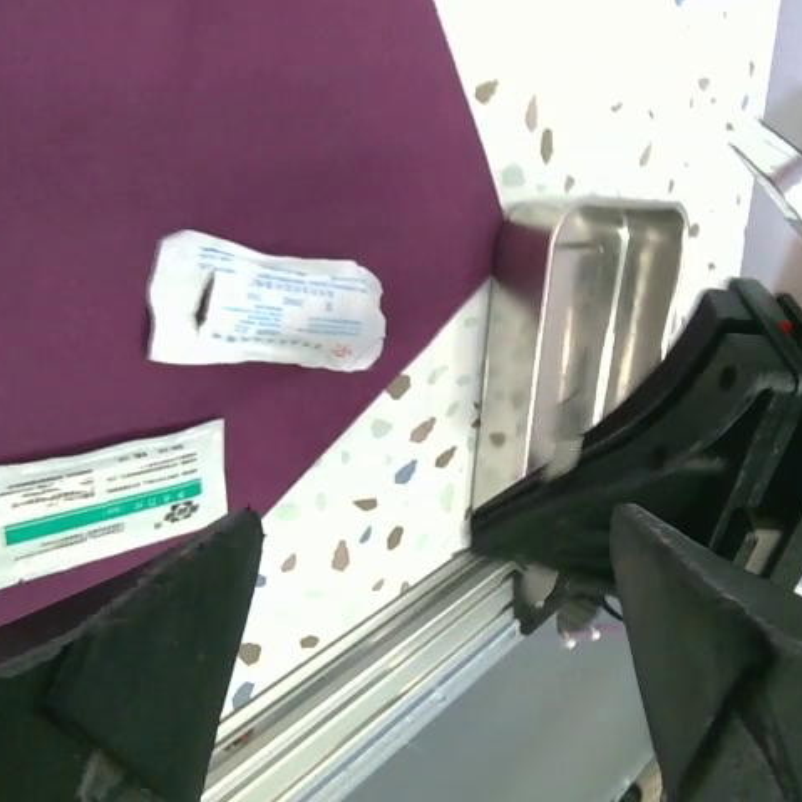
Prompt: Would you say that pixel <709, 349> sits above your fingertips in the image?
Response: yes

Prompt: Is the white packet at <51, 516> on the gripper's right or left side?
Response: left

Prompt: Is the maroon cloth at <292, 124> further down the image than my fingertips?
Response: no

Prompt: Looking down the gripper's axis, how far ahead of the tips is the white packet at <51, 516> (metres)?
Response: 0.048 metres

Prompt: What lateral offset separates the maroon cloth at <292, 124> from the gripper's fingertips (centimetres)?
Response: left 6.4 centimetres

